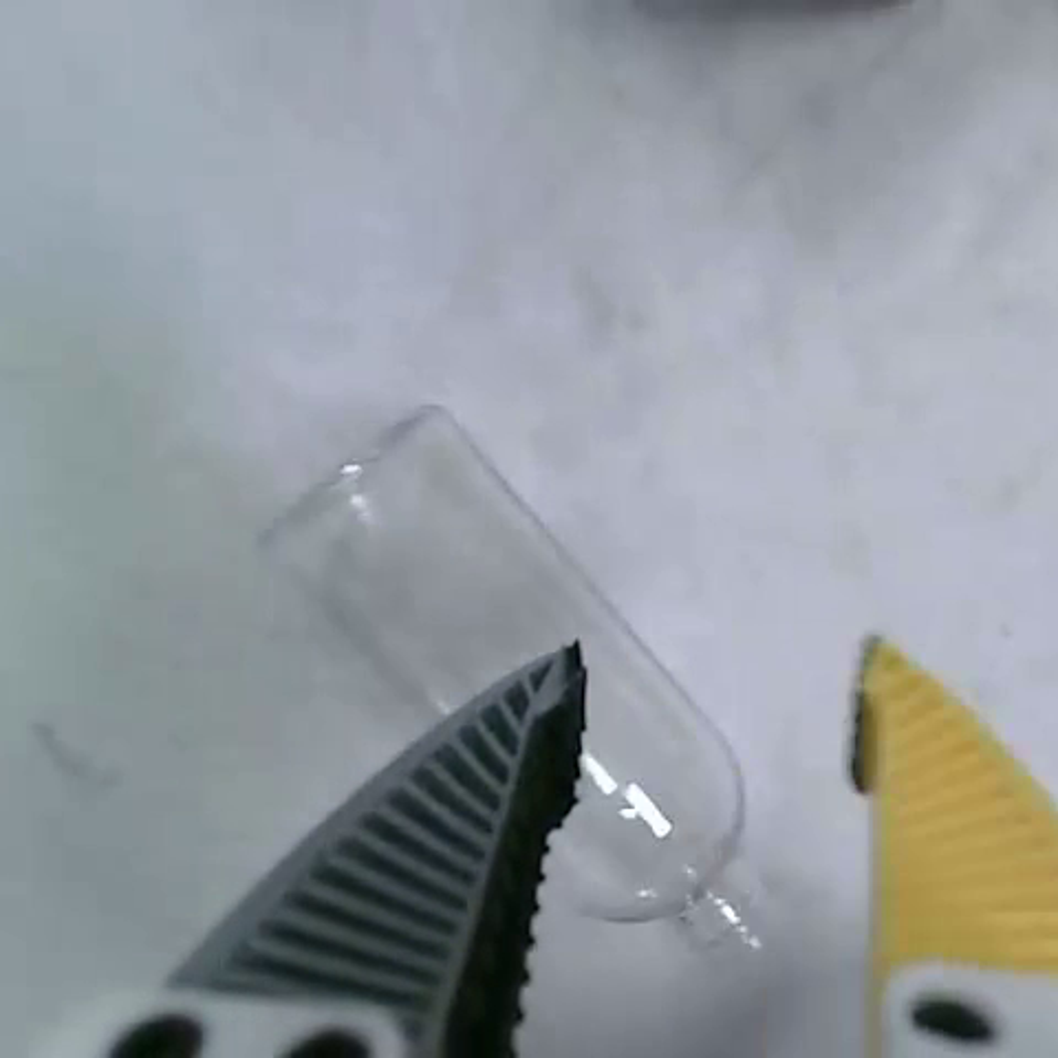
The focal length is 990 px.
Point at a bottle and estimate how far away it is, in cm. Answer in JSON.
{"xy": [428, 563], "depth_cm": 20.1}
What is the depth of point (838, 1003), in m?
0.206
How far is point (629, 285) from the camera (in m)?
0.180
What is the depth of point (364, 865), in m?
0.091
